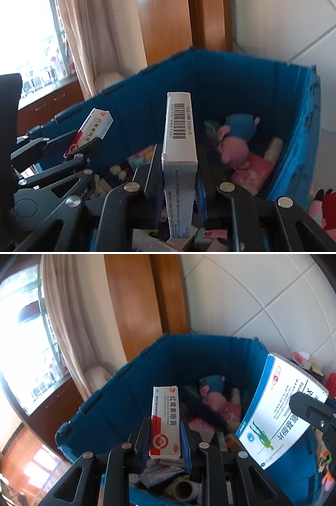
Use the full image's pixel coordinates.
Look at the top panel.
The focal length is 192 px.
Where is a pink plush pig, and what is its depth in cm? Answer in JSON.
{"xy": [231, 143], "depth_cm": 45.4}
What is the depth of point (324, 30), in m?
0.449
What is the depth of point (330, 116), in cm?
54.1
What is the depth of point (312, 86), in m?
0.307
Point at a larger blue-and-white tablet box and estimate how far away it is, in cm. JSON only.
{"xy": [179, 139], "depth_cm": 10.8}
